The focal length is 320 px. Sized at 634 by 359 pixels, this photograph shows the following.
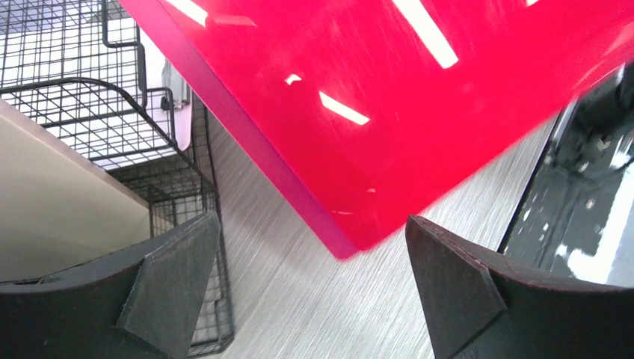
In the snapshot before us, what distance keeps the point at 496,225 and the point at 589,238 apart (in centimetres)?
12.5

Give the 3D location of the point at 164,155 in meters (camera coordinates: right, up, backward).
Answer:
(-0.144, 0.024, -0.303)

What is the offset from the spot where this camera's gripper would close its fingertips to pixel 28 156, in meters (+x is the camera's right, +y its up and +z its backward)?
(-0.187, 0.034, -0.061)

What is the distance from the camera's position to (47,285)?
2.52 inches

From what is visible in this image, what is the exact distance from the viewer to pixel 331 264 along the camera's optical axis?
41.1 centimetres

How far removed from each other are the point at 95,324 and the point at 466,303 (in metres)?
0.091

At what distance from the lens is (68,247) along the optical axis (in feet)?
1.127

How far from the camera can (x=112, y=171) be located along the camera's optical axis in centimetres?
31.1

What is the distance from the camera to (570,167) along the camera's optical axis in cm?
45.5

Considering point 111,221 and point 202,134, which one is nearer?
point 111,221

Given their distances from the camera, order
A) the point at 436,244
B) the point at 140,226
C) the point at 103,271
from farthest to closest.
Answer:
1. the point at 140,226
2. the point at 436,244
3. the point at 103,271

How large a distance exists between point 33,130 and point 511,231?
0.511 m

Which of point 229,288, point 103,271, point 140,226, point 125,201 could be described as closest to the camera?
point 103,271

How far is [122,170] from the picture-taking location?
31.5cm

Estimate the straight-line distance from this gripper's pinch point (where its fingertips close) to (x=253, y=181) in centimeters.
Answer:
30.4

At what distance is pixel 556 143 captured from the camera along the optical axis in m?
0.475

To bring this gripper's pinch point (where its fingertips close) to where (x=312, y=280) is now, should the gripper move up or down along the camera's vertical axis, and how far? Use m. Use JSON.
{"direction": "down", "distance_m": 0.106}

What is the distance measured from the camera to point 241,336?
38.1cm

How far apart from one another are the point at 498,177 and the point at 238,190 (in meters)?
0.365

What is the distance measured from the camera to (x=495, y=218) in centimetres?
43.7

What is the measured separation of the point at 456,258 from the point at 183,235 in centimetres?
8.9

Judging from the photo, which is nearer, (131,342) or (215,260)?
(131,342)

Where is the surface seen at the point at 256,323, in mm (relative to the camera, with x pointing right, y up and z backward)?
(-72, -171, -386)

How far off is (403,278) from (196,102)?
0.378 metres

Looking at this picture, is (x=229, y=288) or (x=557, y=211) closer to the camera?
(x=229, y=288)

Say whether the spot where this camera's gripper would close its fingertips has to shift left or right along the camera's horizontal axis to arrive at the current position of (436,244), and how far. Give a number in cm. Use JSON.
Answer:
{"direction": "right", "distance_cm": 4.4}

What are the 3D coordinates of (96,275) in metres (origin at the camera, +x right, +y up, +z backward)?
(-0.052, -0.022, -0.075)
